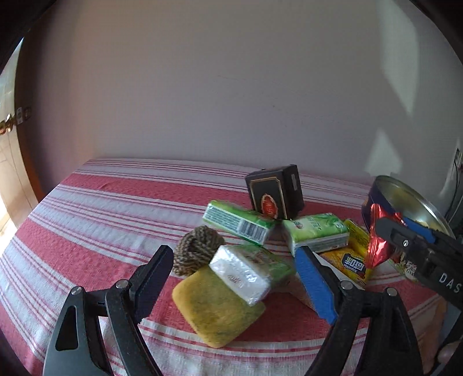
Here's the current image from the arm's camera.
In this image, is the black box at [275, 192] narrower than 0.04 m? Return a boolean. false
